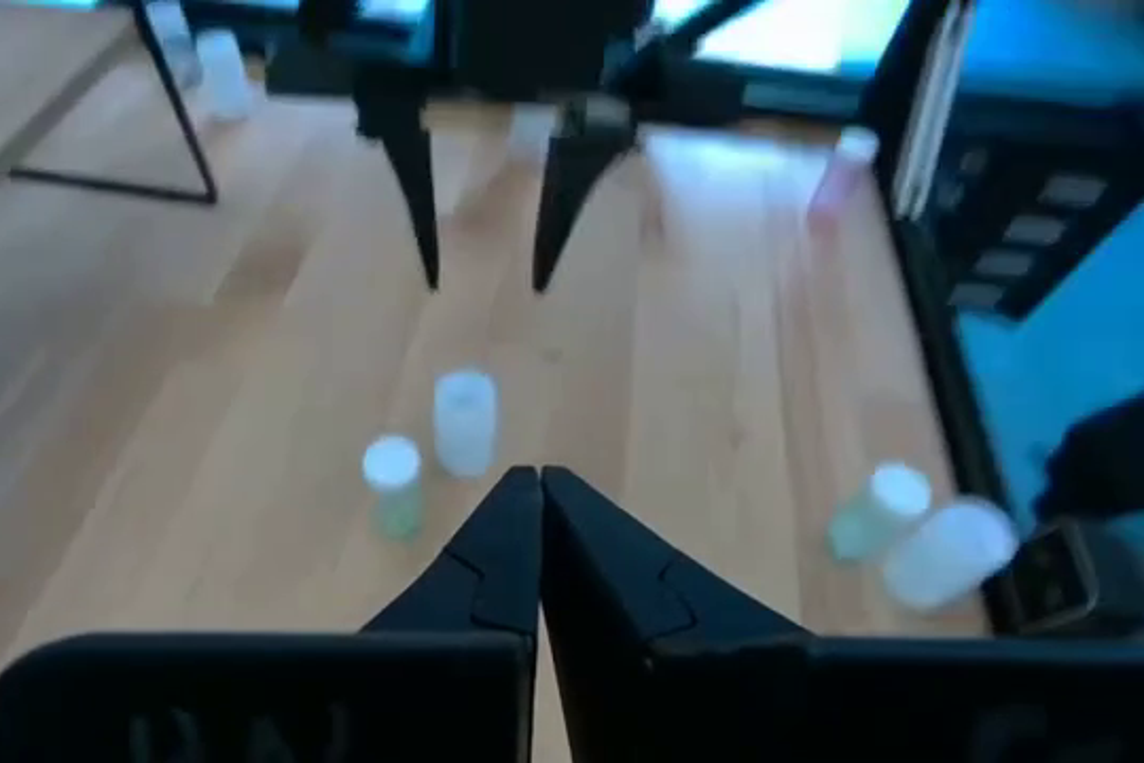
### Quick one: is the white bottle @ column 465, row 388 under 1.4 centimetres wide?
no

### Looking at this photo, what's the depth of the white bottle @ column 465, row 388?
Looks like 35.1 centimetres.

